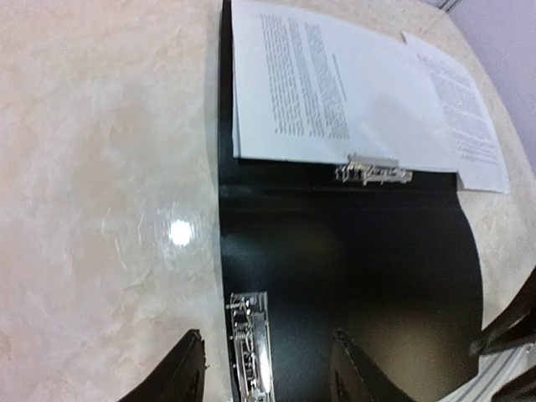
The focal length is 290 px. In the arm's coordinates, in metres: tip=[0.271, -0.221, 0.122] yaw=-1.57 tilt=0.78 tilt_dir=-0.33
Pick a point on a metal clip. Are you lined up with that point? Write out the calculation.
Metal clip: at (248, 307)
Spot straight below the gripper: (217, 310)
Gap right in the picture ≈ 0.024 m
Gap up in the picture ≈ 0.002 m
Picture right, in the arm's axes = (cos(yaw), sin(yaw)) = (cos(-1.57), sin(-1.57)) = (0.001, -1.000)
Picture up, in the arm's axes = (-sin(yaw), cos(yaw)) = (1.000, 0.001)
Move = gap right × picture right + gap up × picture up = 0.024 × (0.001, -1.000) + 0.002 × (1.000, 0.001) = (0.002, -0.024) m
New position = tip + move = (0.271, -0.221) + (0.002, -0.024) = (0.273, -0.245) m
Distance to move = √(0.002² + (-0.024)²) = 0.024 m
Lined up (within 0.02 m)? 0.024 ≥ 0.02, so no
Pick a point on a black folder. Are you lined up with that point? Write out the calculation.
Black folder: at (373, 260)
Spot straight below the gripper: (217, 310)
Gap right in the picture ≈ 0.147 m
Gap up in the picture ≈ 0.041 m
Picture right, in the arm's axes = (cos(yaw), sin(yaw)) = (cos(-1.57), sin(-1.57)) = (0.001, -1.000)
Picture up, in the arm's axes = (-sin(yaw), cos(yaw)) = (1.000, 0.001)
Move = gap right × picture right + gap up × picture up = 0.147 × (0.001, -1.000) + 0.041 × (1.000, 0.001) = (0.041, -0.147) m
New position = tip + move = (0.271, -0.221) + (0.041, -0.147) = (0.312, -0.368) m
Distance to move = √(0.041² + (-0.147)²) = 0.153 m
Lined up (within 0.02 m)? 0.153 ≥ 0.02, so no
